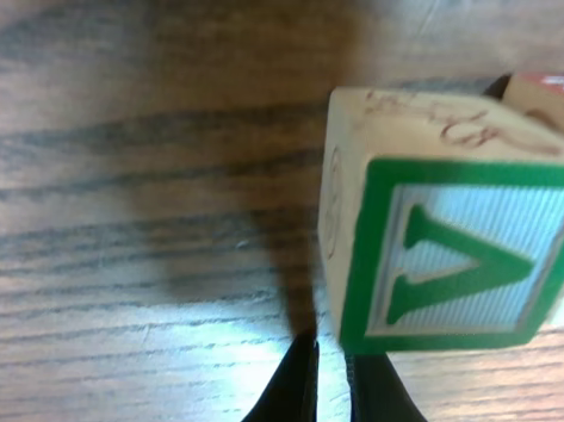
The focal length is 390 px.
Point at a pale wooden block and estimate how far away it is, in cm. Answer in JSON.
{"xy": [465, 191], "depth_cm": 4.1}
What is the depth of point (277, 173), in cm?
7.1
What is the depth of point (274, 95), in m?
0.064
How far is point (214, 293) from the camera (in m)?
0.083
